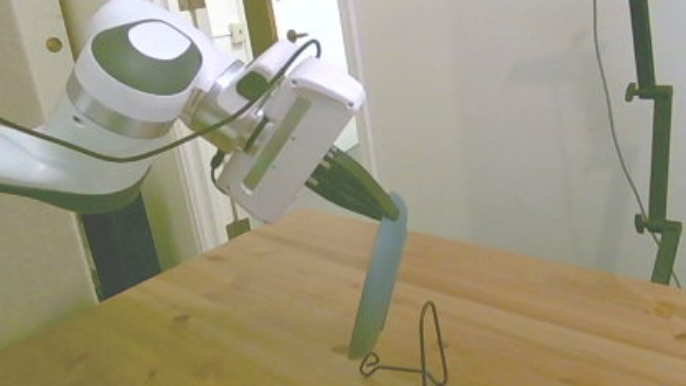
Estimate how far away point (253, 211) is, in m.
0.70
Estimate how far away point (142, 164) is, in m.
0.58
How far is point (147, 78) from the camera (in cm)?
52.6
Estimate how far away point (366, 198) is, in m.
0.66
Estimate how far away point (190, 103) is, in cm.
61.4
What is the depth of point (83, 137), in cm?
53.9
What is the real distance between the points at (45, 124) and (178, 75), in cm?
13.4
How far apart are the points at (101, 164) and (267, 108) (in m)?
0.15
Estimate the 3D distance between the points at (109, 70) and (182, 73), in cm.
5.9
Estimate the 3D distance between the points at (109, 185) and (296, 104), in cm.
18.1
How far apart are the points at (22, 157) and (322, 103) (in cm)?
25.9
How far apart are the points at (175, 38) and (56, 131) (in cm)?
12.6
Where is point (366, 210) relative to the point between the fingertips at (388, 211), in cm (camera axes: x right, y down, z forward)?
-2.2, -0.3, -0.9
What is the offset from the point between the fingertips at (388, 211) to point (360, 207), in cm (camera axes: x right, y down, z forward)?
-2.9, -0.6, -0.9
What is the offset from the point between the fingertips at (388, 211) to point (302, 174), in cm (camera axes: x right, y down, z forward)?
-8.8, -4.1, -2.0
